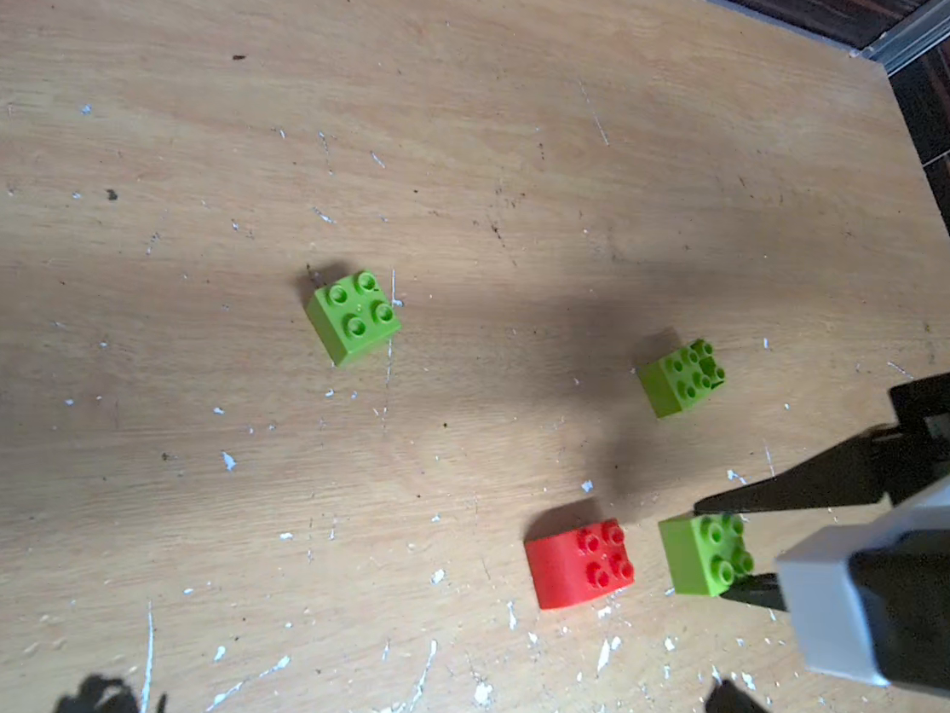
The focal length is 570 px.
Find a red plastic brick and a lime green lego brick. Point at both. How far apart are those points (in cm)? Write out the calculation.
Red plastic brick: at (579, 563), depth ~ 28.2 cm
Lime green lego brick: at (353, 314), depth ~ 26.8 cm
Gap in the image plane ~ 15.7 cm
Depth gap = 28.2 - 26.8 = 1.4 cm
Straight-line distance = sqrt(gap in the image plane**2 + depth gap**2) = sqrt(15.7**2 + 1.4**2) = 15.8 cm
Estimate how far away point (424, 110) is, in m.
0.35
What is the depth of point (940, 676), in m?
0.13
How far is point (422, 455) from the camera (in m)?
0.29
